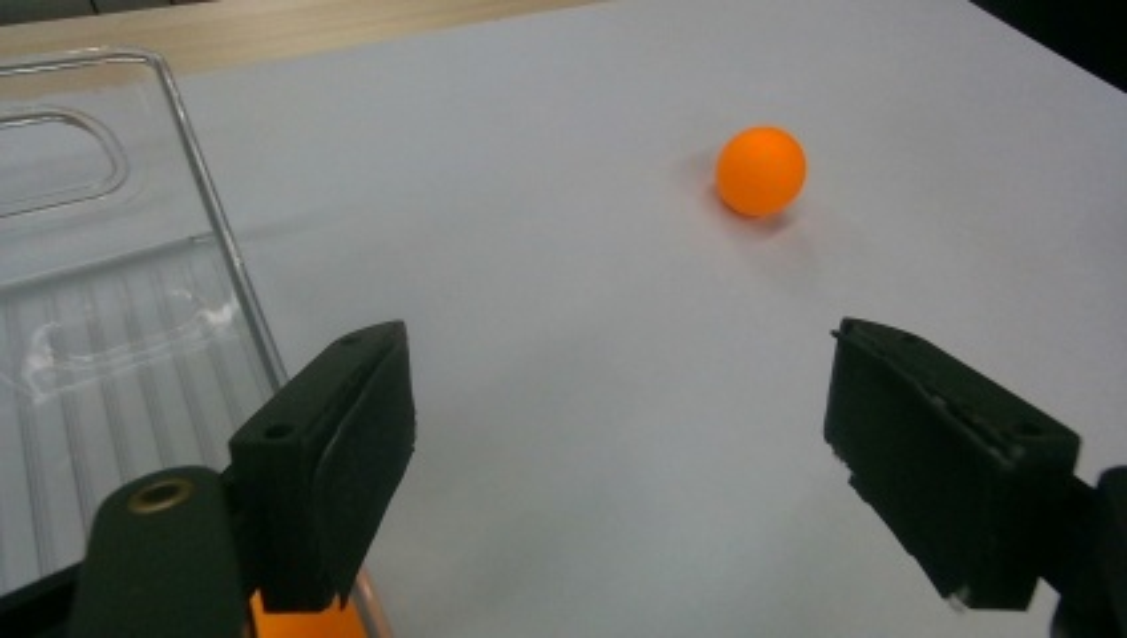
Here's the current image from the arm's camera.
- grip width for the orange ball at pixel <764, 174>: 3.9 cm
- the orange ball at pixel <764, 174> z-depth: 25.1 cm
